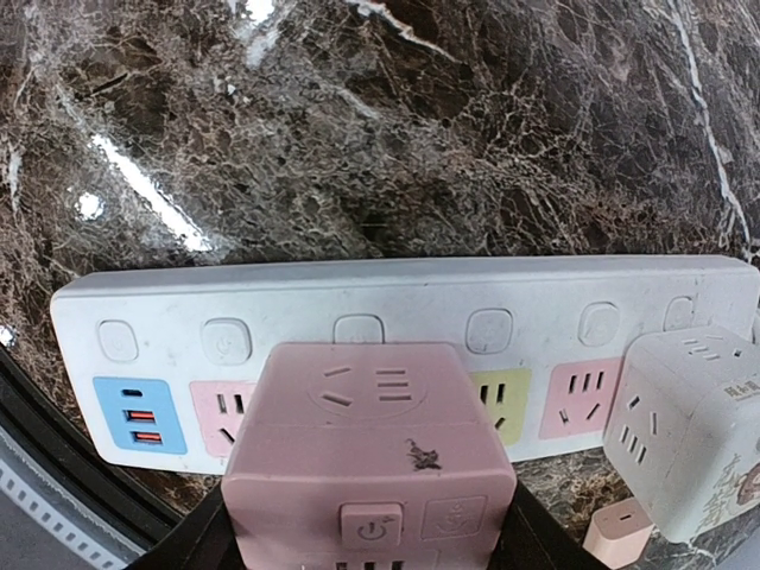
**To shrink the gap between the white power strip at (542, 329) and the pink plug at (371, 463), which way in the picture should the white power strip be slid, left or right?**
Left.

**Would the centre of the photo get closer to the white power strip if the white power strip were nudged slightly leftward?**
Yes.

**Does `assert z(the white power strip) >= z(the pink plug)` pass, with z the distance along the camera's optical axis?**
Yes.

